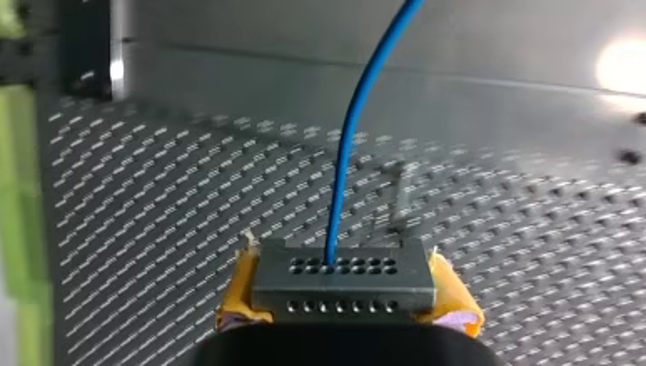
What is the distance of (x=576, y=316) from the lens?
0.420m

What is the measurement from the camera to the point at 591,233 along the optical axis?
0.397 m

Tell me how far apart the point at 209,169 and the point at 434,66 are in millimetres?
207

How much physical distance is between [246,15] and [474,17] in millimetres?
172

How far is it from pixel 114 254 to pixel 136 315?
66mm

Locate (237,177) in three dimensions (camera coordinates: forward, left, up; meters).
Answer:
(0.438, 0.074, 0.004)

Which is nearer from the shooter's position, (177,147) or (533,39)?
(533,39)

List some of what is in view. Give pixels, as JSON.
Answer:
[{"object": "connector", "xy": [348, 276]}]

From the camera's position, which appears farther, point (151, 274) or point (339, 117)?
point (151, 274)

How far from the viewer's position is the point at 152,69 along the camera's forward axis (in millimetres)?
423

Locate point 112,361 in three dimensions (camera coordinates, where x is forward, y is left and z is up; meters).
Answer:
(0.522, 0.217, -0.185)

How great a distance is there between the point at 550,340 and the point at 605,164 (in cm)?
16.0

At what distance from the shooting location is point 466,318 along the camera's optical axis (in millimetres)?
111

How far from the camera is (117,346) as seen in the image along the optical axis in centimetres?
51.6

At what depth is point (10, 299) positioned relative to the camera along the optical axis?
20.57 inches

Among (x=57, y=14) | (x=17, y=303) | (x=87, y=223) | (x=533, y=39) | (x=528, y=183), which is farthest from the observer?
(x=17, y=303)

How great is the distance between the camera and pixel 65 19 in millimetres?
421

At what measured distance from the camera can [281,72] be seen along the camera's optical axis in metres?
0.405
